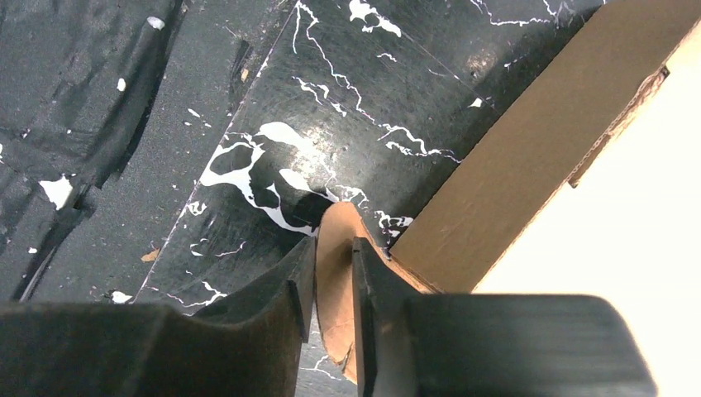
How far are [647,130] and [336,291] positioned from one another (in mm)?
135

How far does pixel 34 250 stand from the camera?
137 millimetres

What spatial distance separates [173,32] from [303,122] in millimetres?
61

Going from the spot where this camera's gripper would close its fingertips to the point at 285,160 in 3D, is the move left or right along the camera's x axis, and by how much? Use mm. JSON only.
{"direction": "left", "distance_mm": 21}

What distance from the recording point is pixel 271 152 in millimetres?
154

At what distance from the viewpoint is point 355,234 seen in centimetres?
15.1

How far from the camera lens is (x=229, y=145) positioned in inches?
5.84

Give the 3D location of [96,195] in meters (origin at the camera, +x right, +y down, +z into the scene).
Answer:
(-0.102, -0.003, 0.142)

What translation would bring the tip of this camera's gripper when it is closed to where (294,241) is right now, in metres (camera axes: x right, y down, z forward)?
(-0.018, 0.001, 0.016)

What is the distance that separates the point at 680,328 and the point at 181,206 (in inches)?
9.33

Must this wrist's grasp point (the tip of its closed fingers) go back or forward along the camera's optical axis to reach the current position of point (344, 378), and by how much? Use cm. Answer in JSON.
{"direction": "forward", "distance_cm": 3.9}

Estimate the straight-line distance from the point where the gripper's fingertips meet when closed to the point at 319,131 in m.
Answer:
0.05

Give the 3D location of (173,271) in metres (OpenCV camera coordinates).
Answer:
(-0.076, 0.029, 0.151)

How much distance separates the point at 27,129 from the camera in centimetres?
12.9

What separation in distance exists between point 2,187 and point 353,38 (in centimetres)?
14.7

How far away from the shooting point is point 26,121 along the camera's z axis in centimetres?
12.8

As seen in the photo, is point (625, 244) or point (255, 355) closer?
point (255, 355)

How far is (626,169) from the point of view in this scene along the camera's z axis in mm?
136

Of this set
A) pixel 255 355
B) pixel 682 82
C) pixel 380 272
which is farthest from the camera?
pixel 682 82

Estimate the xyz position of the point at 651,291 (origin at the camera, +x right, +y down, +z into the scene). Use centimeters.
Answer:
(13.2, 3.9, 15.5)

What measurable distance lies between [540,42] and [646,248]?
11.2cm

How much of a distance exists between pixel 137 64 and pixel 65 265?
86 mm

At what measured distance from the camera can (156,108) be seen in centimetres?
14.4

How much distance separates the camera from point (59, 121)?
0.431ft

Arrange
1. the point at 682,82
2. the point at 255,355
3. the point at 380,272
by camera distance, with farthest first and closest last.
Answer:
the point at 682,82, the point at 380,272, the point at 255,355

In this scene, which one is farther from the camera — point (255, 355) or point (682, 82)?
point (682, 82)
